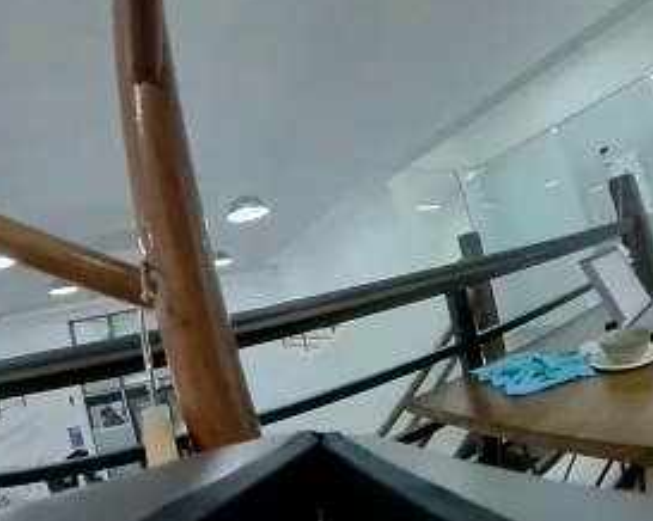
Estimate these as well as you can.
- blue cloth pixel: (532, 374)
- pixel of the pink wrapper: pink wrapper not visible
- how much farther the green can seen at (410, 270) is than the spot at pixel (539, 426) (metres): green can not found
- the spot at pixel (106, 123) → the spot at pixel (412, 247) length (metres): 3.76
- lens-to-spot at pixel (474, 223) distance (metres): 4.87
